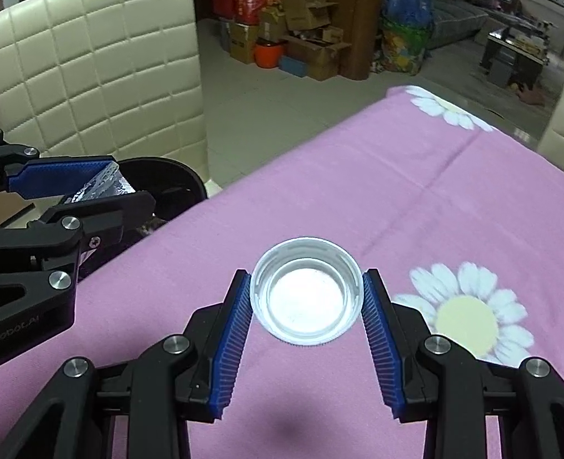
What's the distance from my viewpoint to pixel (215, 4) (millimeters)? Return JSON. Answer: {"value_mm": 2244}
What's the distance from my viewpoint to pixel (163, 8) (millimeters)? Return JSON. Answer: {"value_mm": 465}
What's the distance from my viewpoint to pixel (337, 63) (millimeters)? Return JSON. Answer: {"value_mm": 2118}
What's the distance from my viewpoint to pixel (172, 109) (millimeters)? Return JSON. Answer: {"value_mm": 599}
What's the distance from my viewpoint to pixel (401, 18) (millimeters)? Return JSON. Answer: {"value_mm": 2031}
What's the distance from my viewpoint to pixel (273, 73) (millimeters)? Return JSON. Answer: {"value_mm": 2167}
